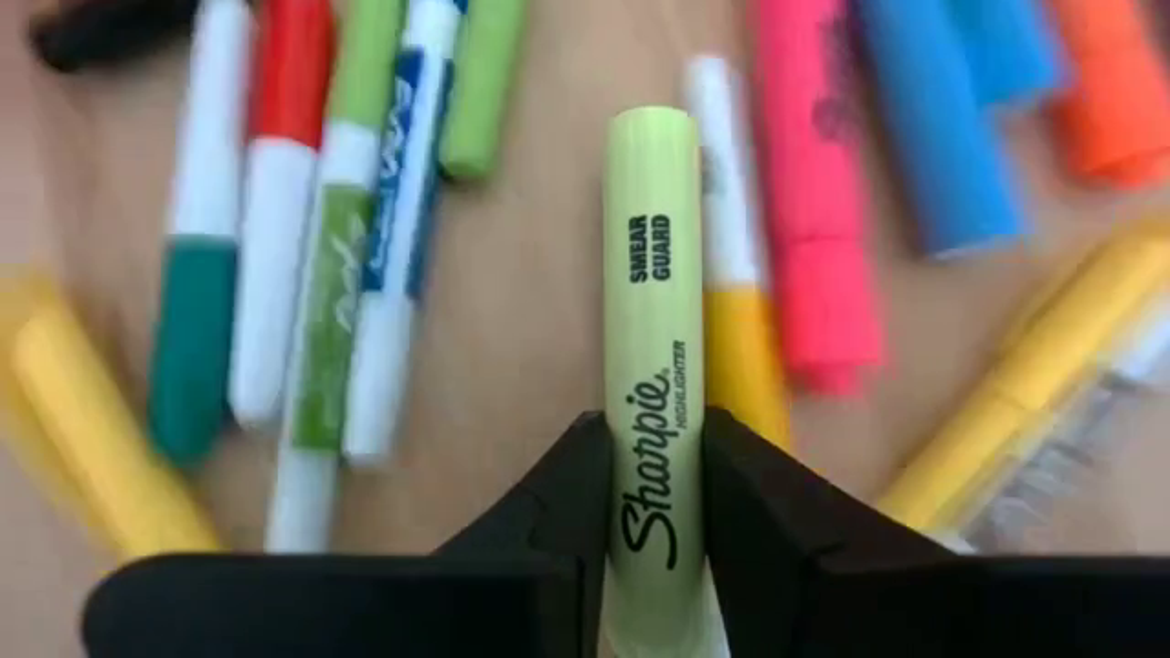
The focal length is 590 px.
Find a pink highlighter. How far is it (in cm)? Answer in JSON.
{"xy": [830, 328], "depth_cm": 11.0}
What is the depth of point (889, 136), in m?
0.130
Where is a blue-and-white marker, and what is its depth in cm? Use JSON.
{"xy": [404, 216], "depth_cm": 11.3}
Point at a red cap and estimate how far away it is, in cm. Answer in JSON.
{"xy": [295, 64], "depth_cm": 11.4}
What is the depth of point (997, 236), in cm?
11.2
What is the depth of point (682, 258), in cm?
9.8
